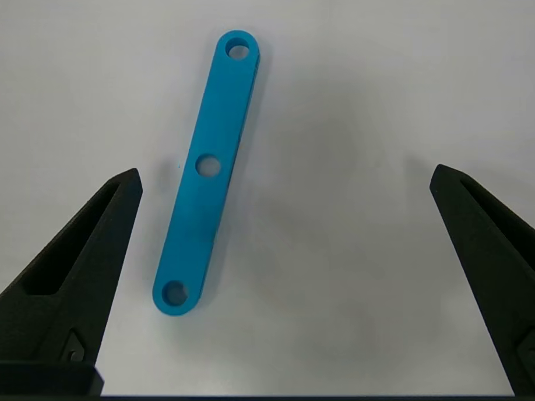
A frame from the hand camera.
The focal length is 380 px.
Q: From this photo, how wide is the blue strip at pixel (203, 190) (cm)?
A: 1.9 cm
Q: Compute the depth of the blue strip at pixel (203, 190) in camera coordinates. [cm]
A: 15.1 cm
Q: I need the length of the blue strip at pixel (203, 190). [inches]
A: 4.7 in
